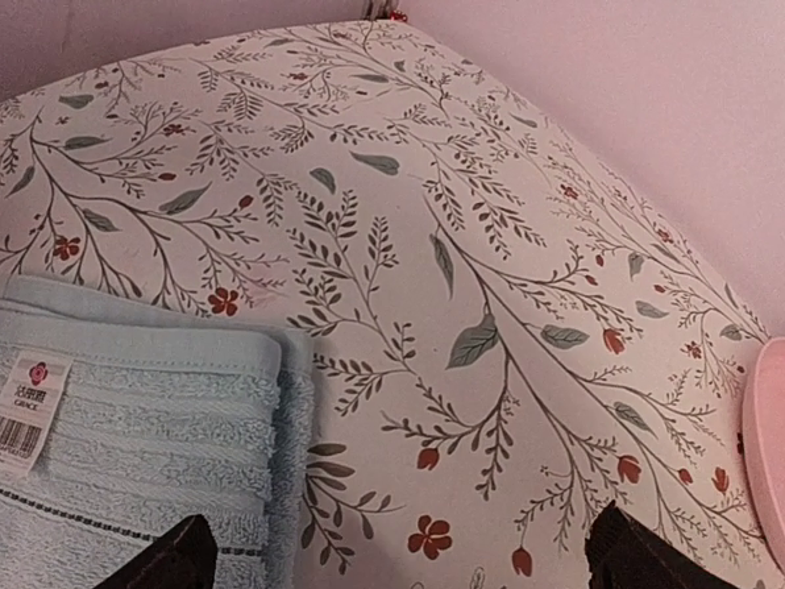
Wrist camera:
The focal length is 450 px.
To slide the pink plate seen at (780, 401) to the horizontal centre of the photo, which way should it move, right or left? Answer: left
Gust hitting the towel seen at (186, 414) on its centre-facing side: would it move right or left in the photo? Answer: left
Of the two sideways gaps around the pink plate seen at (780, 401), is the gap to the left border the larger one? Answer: yes
